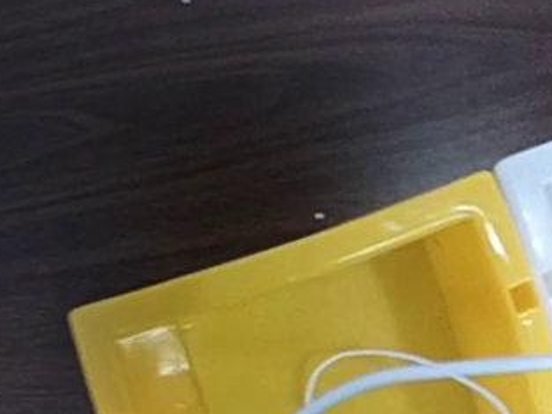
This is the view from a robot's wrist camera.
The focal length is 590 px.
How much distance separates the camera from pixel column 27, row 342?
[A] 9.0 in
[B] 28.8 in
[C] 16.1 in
[A]
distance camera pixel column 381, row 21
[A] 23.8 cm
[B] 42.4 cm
[A]
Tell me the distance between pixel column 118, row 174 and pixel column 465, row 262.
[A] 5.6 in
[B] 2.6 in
[A]
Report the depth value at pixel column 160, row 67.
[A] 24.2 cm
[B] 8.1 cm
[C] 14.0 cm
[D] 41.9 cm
[A]
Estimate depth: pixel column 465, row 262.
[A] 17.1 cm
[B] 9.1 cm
[A]
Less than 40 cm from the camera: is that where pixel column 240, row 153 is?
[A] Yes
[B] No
[A]
